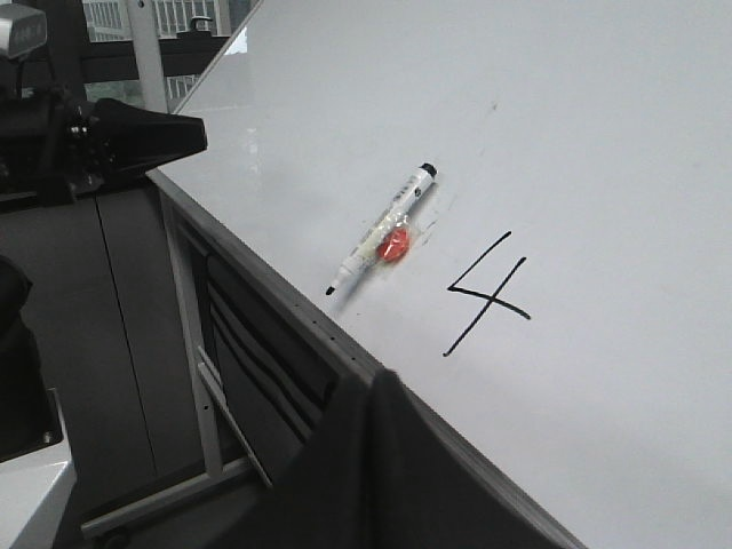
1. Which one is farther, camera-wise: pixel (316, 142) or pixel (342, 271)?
pixel (316, 142)
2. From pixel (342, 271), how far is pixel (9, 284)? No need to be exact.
26 centimeters
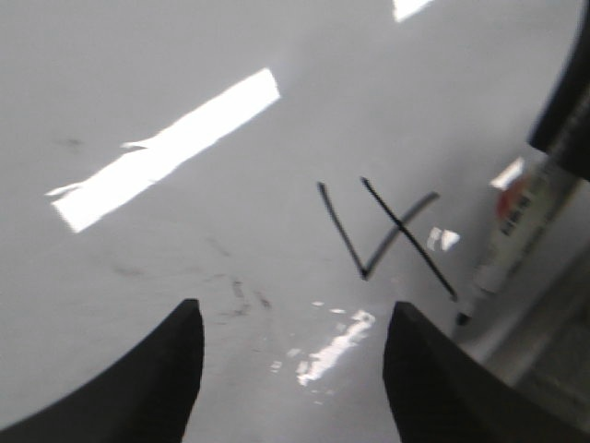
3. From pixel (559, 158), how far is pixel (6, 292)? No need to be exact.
23 centimeters
